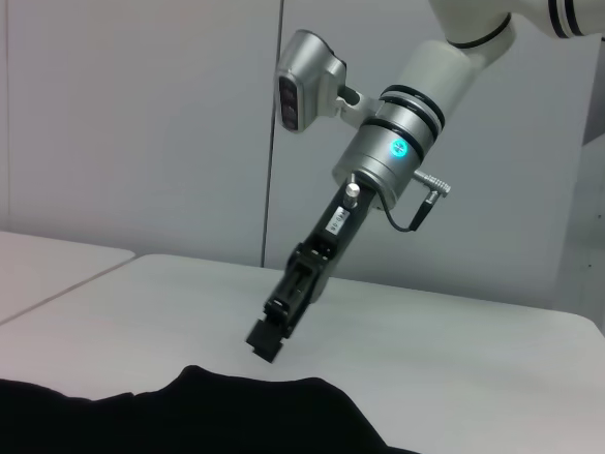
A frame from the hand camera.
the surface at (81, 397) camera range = 18.1 inches
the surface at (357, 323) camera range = 26.9 inches
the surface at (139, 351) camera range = 22.3 inches
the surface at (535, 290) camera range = 32.6 inches
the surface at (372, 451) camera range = 16.4 inches
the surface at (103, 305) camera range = 26.6 inches
